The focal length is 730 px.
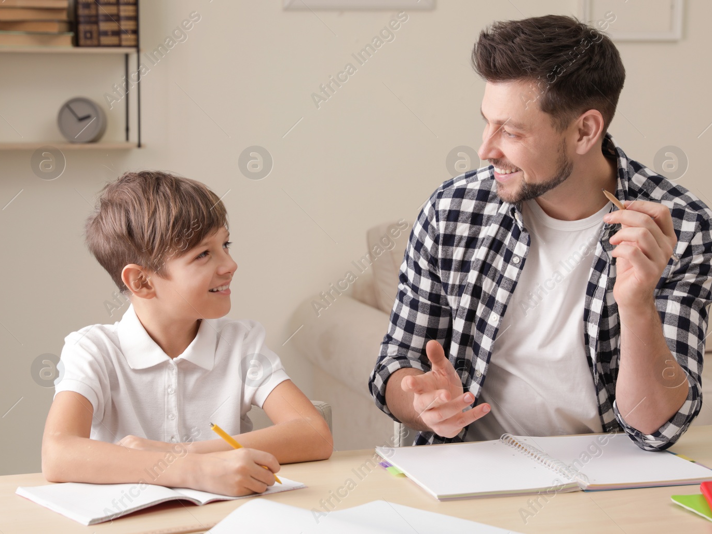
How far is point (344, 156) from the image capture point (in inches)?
102

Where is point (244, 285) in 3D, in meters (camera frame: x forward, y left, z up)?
(2.57, 0.39, -0.07)

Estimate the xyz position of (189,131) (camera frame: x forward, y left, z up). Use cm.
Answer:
(245, 56, 45)

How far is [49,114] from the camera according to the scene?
2.32 meters

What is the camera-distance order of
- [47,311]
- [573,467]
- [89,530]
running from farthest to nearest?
1. [47,311]
2. [573,467]
3. [89,530]

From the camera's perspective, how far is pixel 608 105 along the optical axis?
1365 millimetres

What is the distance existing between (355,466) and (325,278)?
1658 millimetres

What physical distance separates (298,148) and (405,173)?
15.9 inches

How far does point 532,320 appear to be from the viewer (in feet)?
4.40

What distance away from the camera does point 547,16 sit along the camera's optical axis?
134cm

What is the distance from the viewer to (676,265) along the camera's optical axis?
1244mm

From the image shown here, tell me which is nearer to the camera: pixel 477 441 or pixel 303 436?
pixel 303 436

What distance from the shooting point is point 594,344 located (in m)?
1.26

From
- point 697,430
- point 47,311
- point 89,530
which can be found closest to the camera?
point 89,530

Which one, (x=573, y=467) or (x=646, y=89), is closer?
(x=573, y=467)

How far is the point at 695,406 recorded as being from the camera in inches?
43.7

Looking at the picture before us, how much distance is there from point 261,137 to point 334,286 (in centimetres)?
58

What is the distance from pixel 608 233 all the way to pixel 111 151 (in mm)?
1678

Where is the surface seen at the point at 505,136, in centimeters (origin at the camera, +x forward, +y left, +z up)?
(131, -27, 23)

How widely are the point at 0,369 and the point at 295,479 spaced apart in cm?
181

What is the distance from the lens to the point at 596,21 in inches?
107

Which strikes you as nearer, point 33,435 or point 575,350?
point 575,350

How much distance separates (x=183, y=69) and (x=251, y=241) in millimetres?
615
